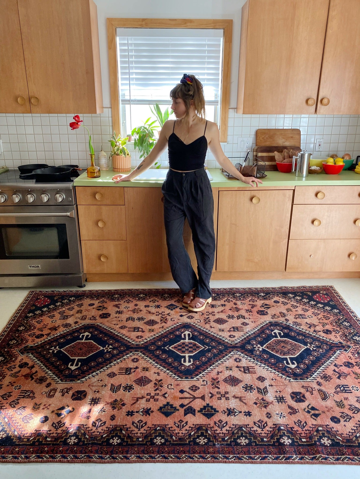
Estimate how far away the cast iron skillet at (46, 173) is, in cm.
288.9
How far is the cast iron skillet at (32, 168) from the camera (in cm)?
315.2
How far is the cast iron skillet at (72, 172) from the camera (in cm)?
306.2
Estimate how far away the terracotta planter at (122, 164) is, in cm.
312.7
